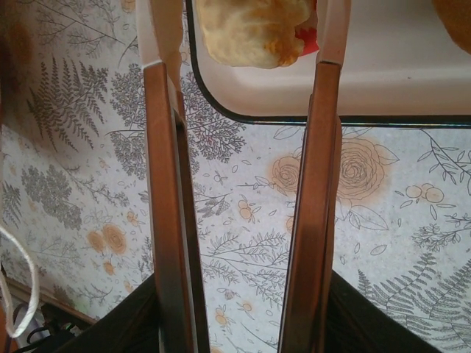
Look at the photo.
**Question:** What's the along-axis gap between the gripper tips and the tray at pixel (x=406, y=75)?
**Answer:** About 0.088 m, forward only.

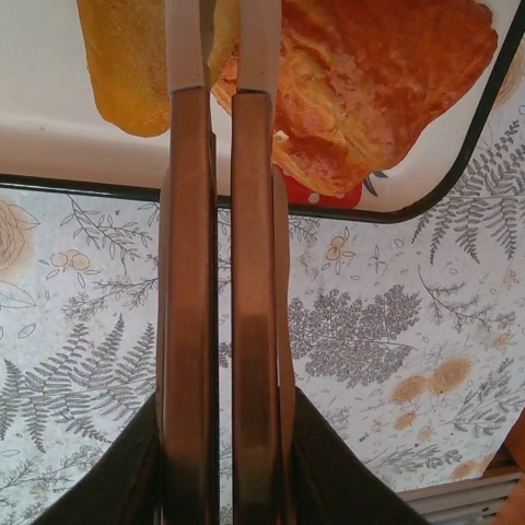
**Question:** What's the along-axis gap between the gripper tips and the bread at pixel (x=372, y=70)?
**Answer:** About 0.113 m, forward only.

